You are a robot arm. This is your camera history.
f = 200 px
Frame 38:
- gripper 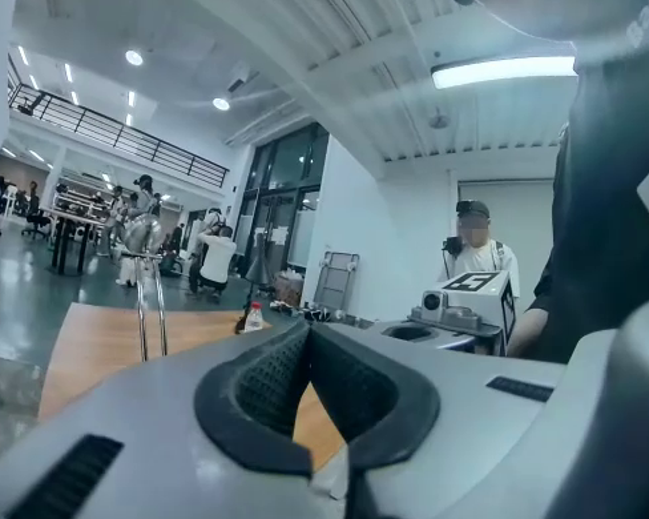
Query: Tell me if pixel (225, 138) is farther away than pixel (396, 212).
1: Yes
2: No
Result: 1
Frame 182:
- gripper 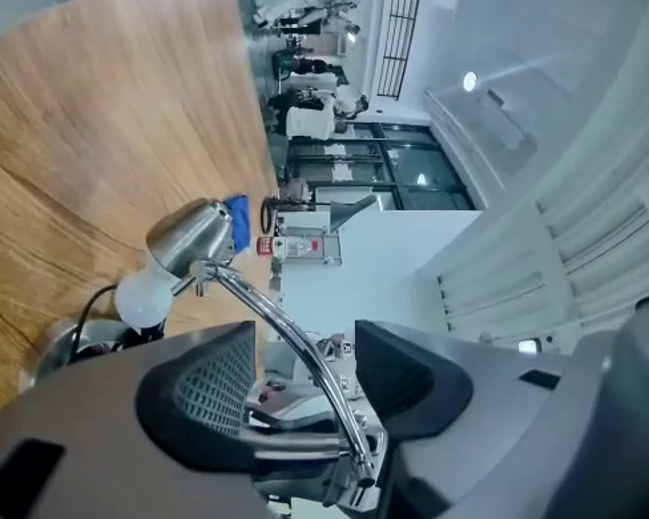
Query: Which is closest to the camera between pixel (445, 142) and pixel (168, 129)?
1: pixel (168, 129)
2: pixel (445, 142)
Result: 1
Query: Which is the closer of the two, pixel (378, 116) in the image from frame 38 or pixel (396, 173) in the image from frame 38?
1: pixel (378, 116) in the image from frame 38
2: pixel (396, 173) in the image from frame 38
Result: 1
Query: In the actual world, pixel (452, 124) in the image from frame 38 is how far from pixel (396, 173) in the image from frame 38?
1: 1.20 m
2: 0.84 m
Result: 1
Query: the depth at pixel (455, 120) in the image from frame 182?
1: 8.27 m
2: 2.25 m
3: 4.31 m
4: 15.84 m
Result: 3
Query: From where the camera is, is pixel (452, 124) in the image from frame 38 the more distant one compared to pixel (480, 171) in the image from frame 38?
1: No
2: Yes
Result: 1
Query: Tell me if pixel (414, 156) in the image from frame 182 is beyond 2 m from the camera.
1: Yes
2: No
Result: 1
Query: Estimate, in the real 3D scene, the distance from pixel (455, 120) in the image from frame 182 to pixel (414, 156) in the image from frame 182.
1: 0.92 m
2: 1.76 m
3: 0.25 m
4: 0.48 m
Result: 2
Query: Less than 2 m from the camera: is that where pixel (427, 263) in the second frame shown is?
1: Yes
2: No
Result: 2
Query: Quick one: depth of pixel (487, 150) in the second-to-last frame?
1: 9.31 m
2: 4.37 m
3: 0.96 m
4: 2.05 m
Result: 4
